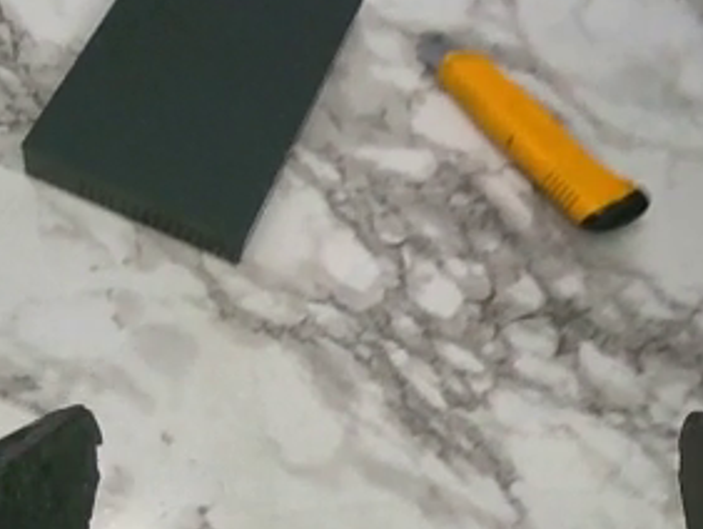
<question>Camera distance of pixel 462,365 in cm? Digits only.</question>
<answer>44.3</answer>
<question>how far is it pixel 462,365 to pixel 357,283
In cm, please. Digits only.</question>
<answer>6.1</answer>
<question>How far away does pixel 464,200 sit from the point where this was shot in cm? Digits only.</question>
<answer>48.2</answer>
<question>Depth of pixel 103,275 from the viewer in cm? Digits only.</question>
<answer>42.5</answer>
<question>What's the camera depth reading for pixel 150,56 in cm? Digits only.</question>
<answer>44.7</answer>
<question>Tell me the distance between the camera and pixel 405,512. In cm, please. Digits only.</question>
<answer>40.9</answer>
<question>Now find how far pixel 33,230 is from pixel 464,200. In cm, please. Digits only.</question>
<answer>19.9</answer>
<question>What's the range from the camera to pixel 357,283 in cm? Digits only.</question>
<answer>45.0</answer>
